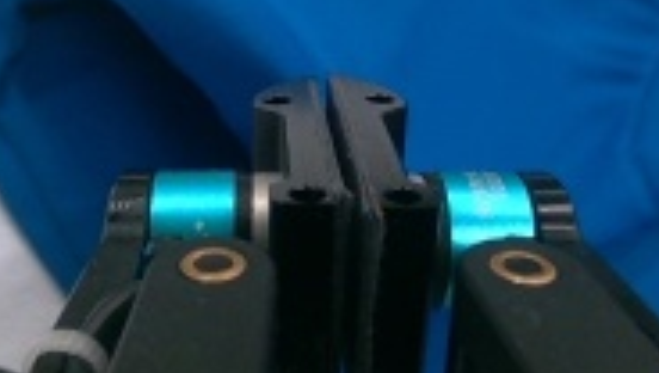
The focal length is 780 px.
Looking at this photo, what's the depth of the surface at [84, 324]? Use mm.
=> 74mm from the camera.
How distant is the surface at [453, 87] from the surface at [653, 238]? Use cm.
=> That's roughly 5.7cm.
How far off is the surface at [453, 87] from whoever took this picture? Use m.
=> That's 0.179m.
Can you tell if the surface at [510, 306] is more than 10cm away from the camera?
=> No
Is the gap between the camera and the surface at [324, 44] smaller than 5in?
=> No
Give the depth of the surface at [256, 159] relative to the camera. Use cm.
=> Maybe 10.5cm.
